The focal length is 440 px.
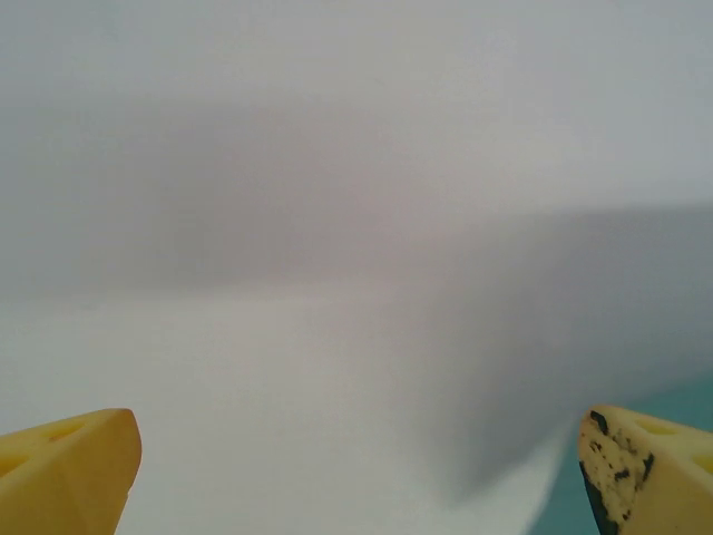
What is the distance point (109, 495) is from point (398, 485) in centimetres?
15.0

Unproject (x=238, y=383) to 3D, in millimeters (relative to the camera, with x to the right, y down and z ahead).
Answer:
(-53, 54, 202)

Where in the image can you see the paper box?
[565,524]

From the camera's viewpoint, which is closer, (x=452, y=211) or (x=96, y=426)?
(x=96, y=426)

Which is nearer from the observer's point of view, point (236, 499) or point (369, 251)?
point (236, 499)

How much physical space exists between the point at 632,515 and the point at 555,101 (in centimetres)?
26.4

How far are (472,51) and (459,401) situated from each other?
0.21 metres

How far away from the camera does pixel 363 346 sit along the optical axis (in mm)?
217

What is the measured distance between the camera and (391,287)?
0.23m

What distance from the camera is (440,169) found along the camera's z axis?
24.9 cm

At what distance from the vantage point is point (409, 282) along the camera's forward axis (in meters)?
0.23

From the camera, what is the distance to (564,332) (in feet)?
0.79

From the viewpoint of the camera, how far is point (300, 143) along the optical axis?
0.24 m

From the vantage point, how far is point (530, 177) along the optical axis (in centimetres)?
26.0

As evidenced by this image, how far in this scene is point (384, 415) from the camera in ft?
0.69

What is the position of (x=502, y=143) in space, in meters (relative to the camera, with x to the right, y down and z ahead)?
(0.091, -0.075, 0.262)

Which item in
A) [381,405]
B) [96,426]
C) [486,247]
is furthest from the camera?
[486,247]

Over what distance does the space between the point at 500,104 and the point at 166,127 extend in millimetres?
195
